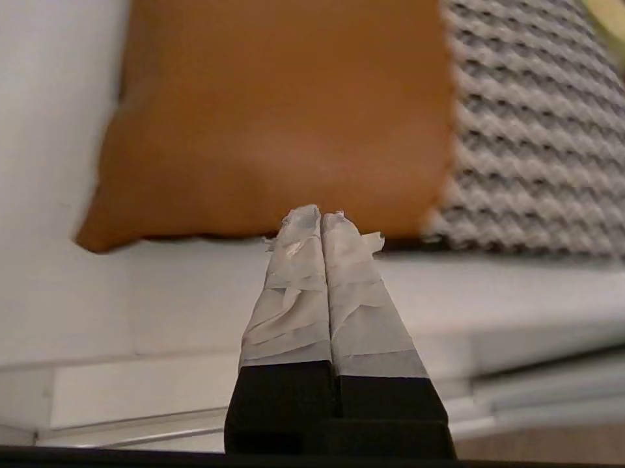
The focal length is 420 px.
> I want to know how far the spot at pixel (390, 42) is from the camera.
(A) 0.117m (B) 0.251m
B
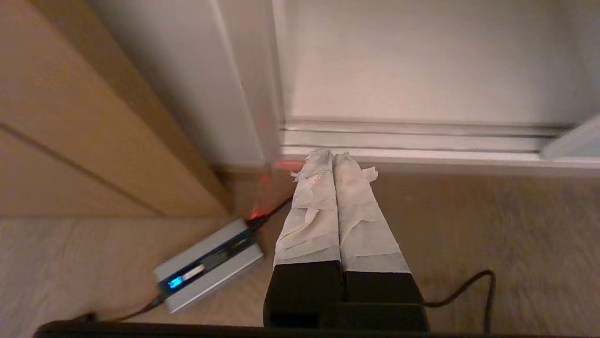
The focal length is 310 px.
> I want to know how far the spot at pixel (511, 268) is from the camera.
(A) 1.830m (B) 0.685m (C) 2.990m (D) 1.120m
B
